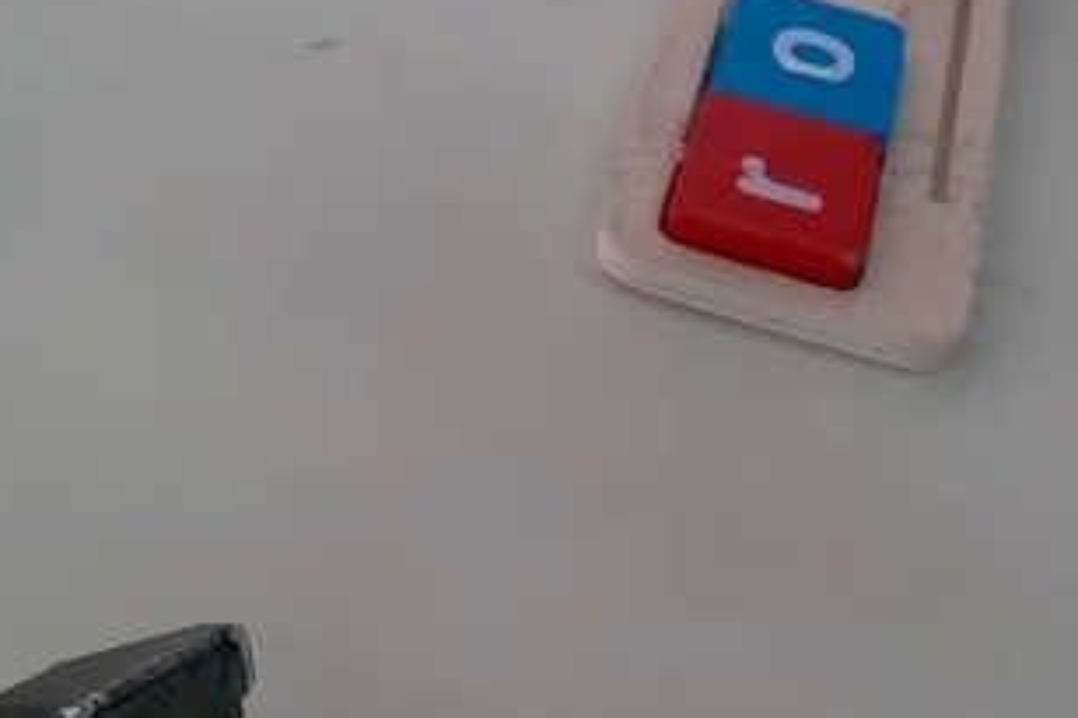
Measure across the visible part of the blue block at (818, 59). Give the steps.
Physical size ≈ 3.1 cm
Edge pixels: (726, 33), (901, 83)
Size in pixels = √((901 - 726)² + (83 - 33)²) = 182 px
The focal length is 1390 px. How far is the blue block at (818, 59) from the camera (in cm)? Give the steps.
Depth = focal length · physical size / size in pixels = 1390 · 3.1 / 182 = 23.7 cm
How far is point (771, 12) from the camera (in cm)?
24.1
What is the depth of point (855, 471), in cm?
19.9
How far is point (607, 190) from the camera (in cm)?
22.0
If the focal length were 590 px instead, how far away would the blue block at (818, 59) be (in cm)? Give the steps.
Depth = focal length · physical size / size in pixels = 590 · 3.1 / 182 = 10.0 cm
